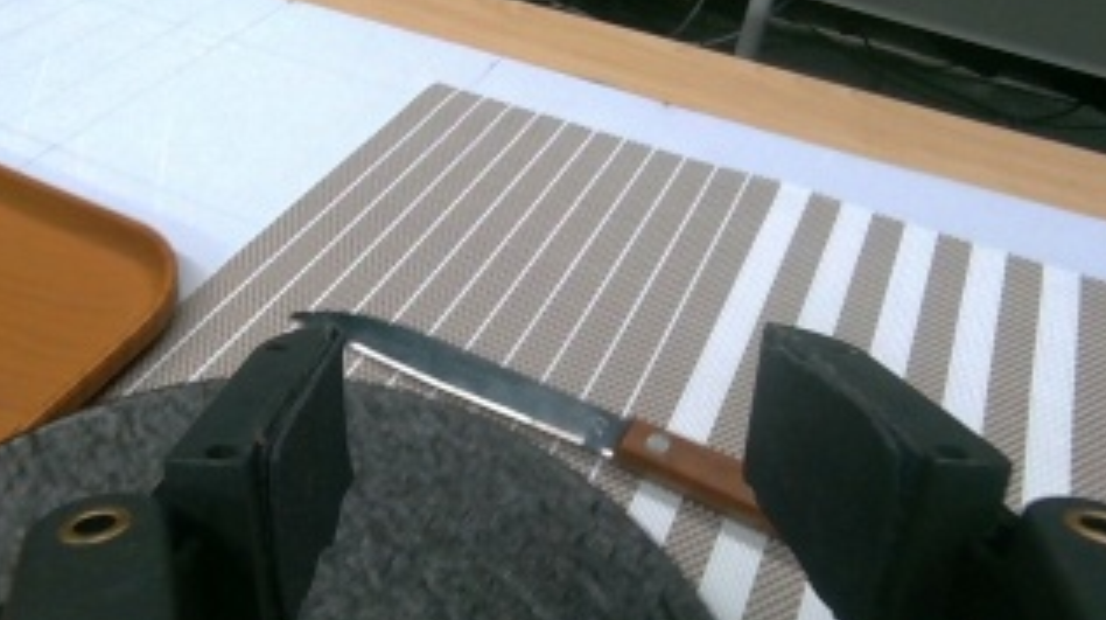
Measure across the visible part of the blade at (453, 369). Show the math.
Real span ~ 10.1 cm
Opposite edges: (313, 311), (617, 438)
Span in pixels = sqrt((617 - 313)**2 + (438 - 311)**2) = 329 px
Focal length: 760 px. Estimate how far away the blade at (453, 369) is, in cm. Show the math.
Depth = focal length * real span / span in pixels = 760 * 10.1 / 329 = 23.3 cm
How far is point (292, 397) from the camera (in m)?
0.083
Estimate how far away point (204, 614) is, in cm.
7.3
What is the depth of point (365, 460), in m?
0.182
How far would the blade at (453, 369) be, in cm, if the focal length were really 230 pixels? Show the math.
Depth = focal length * real span / span in pixels = 230 * 10.1 / 329 = 7.1 cm
